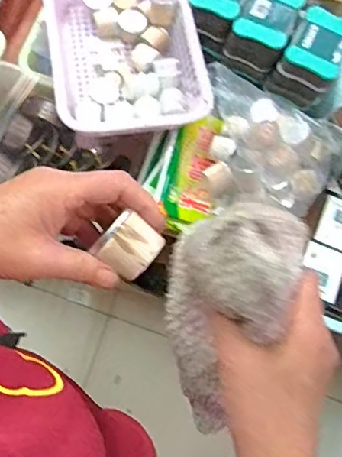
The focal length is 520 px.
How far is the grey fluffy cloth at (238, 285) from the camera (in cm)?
34.3
